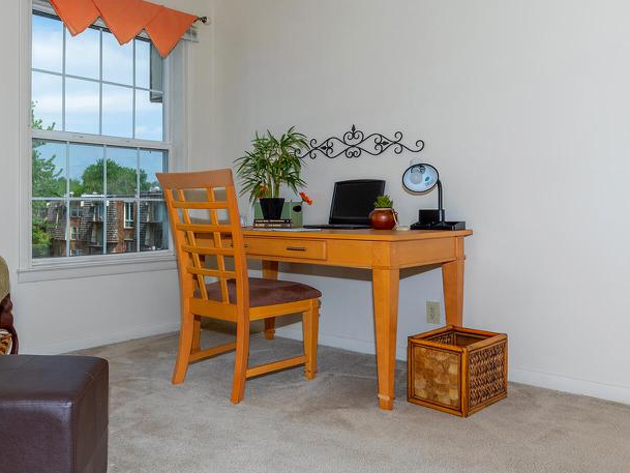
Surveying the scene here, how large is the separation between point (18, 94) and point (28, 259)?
850 mm

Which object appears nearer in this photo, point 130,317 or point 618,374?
point 618,374

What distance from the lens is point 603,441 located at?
227 cm

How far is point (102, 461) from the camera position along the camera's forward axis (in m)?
1.69

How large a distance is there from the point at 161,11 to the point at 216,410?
8.05 feet

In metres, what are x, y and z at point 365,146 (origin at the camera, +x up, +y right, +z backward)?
(0.49, 0.26, -3.44)

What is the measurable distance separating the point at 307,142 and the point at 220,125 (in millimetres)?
735

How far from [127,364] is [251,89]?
189cm

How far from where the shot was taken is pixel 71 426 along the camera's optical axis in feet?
4.33

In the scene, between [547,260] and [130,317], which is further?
[130,317]

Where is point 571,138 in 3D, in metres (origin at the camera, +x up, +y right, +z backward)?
(0.42, 1.07, -2.81)

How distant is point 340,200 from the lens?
11.4ft

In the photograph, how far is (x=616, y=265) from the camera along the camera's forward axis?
2731 millimetres

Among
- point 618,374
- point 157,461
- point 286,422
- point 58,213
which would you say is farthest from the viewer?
point 58,213

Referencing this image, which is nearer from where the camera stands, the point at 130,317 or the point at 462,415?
the point at 462,415

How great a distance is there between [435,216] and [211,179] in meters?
1.11

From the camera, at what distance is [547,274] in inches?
114

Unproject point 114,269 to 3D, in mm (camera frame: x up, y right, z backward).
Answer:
(-192, -1171, -3501)

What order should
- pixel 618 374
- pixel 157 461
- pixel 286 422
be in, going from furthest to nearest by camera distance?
pixel 618 374
pixel 286 422
pixel 157 461

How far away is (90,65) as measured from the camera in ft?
11.2

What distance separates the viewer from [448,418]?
96.1 inches

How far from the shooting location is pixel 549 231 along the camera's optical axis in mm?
2883

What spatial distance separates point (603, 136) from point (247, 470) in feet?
6.43
